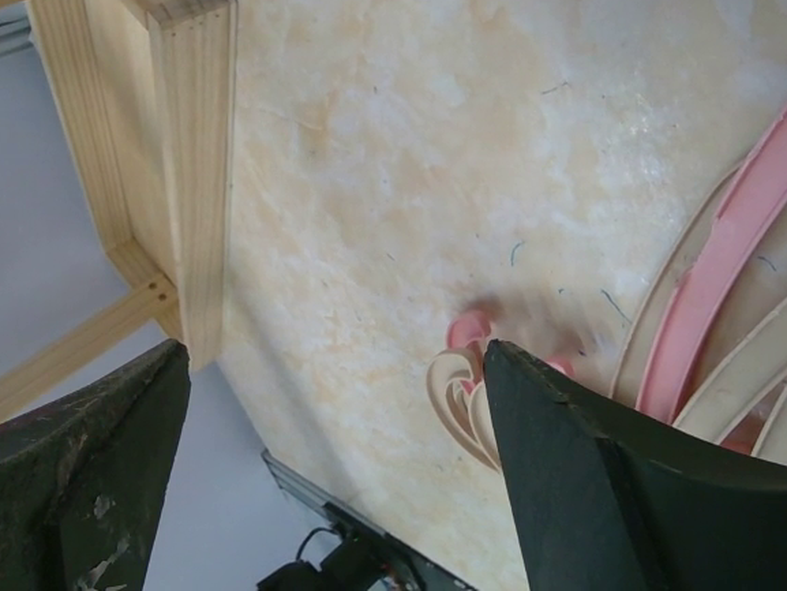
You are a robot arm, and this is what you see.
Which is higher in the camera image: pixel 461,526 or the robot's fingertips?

The robot's fingertips.

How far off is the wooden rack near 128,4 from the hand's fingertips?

29 centimetres.

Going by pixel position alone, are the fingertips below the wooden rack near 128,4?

Yes.

